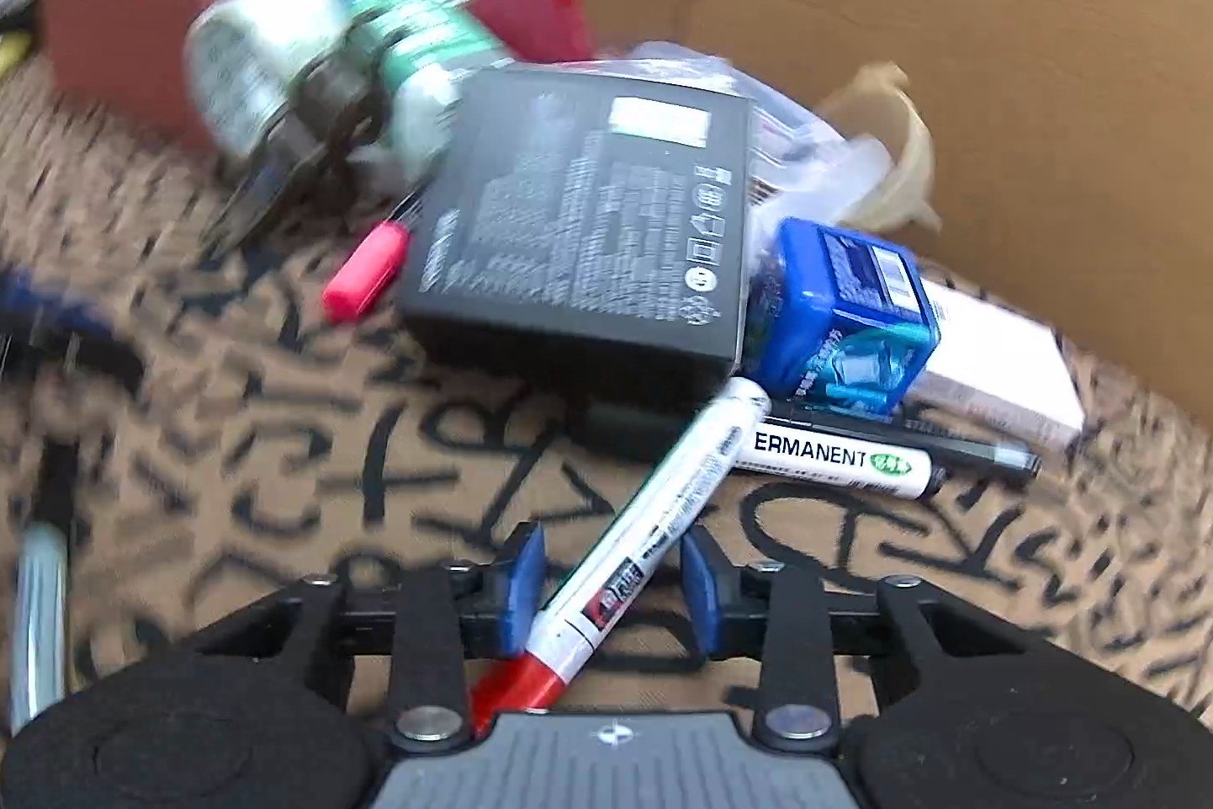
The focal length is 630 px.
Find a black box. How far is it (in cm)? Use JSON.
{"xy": [589, 221], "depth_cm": 18.1}
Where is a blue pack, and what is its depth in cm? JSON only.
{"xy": [841, 315], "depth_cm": 18.9}
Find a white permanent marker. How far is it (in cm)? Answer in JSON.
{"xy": [841, 465], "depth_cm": 19.7}
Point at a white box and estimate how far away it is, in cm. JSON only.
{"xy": [1001, 365], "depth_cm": 25.0}
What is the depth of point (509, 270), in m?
0.17
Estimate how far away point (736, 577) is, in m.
0.10
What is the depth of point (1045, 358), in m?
0.26
